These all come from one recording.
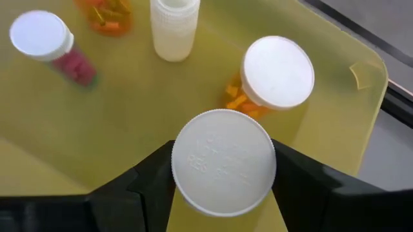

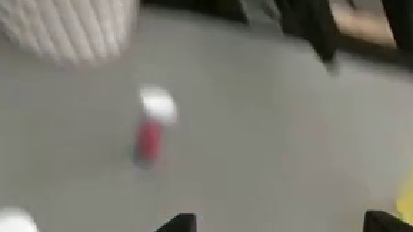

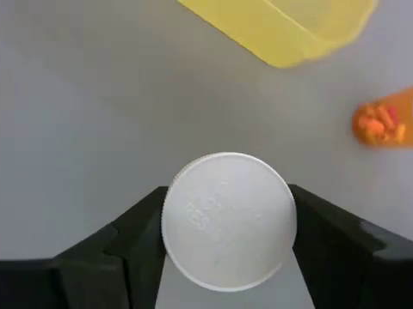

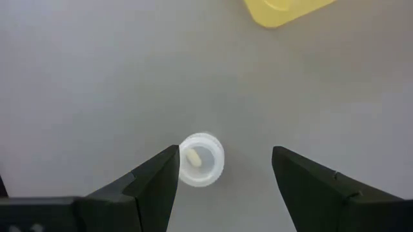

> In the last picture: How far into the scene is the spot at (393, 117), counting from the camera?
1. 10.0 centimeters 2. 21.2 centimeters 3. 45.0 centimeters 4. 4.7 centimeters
2. 21.2 centimeters
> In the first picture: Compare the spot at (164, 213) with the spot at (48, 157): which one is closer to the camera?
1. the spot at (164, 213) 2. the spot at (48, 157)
1. the spot at (164, 213)
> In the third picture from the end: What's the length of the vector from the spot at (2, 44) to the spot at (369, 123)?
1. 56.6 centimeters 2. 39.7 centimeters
2. 39.7 centimeters
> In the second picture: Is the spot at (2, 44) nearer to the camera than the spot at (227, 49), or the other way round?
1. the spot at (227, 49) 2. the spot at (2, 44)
2. the spot at (2, 44)
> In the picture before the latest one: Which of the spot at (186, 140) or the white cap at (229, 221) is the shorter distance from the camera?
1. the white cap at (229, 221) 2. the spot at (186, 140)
1. the white cap at (229, 221)
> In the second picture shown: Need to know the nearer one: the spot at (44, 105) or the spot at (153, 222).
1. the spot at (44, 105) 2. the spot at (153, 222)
2. the spot at (153, 222)
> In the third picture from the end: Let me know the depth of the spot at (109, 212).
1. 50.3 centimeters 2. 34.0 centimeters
2. 34.0 centimeters
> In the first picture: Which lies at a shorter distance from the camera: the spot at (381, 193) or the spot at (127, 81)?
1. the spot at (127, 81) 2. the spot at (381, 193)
2. the spot at (381, 193)
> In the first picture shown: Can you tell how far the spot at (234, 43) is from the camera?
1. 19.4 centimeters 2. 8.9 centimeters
1. 19.4 centimeters
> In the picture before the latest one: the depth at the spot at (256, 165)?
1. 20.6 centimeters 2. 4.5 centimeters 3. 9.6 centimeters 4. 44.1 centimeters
3. 9.6 centimeters
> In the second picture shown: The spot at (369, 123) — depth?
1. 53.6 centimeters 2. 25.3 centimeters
1. 53.6 centimeters
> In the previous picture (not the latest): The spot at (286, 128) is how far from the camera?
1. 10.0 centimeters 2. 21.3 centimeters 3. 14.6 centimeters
2. 21.3 centimeters
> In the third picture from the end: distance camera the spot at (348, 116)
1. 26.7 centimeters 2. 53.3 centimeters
2. 53.3 centimeters
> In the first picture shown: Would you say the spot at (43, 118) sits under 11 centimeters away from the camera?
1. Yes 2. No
2. No
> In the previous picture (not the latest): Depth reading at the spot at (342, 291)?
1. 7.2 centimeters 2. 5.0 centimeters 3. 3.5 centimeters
1. 7.2 centimeters
